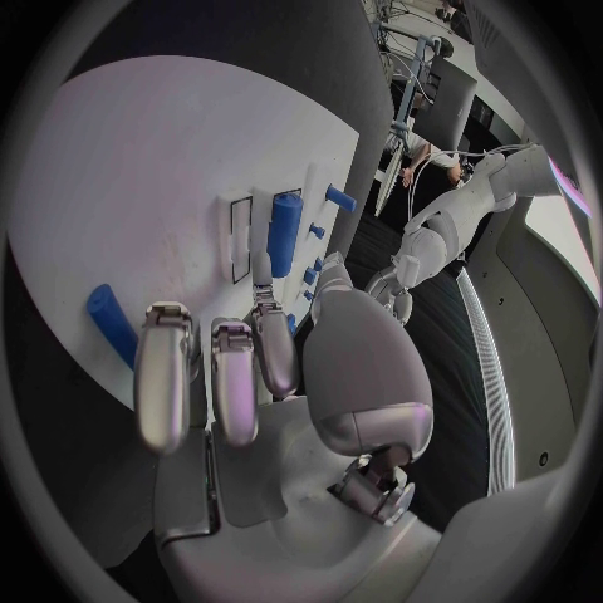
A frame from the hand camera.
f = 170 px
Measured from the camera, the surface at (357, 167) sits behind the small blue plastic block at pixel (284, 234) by 18 cm.
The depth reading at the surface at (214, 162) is 8 cm.
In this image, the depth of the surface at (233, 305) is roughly 16 cm.
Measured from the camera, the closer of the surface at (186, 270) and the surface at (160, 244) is the surface at (160, 244).
